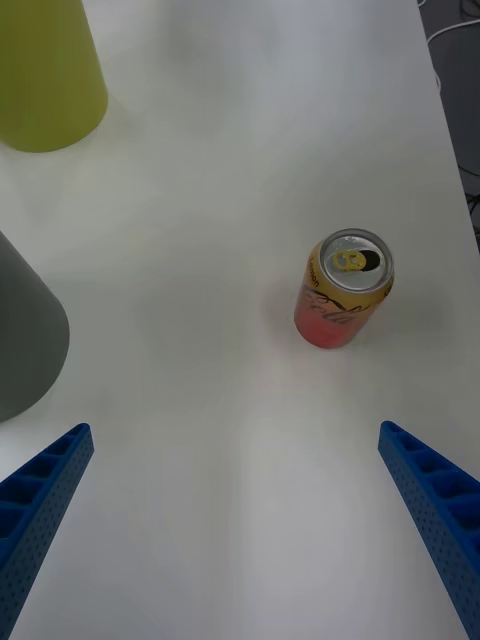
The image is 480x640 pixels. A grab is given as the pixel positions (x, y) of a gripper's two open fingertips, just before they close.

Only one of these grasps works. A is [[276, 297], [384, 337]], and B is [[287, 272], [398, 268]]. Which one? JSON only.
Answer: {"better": "B", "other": "slips"}

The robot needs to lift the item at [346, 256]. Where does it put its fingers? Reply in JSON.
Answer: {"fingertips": [[295, 261], [397, 305]]}

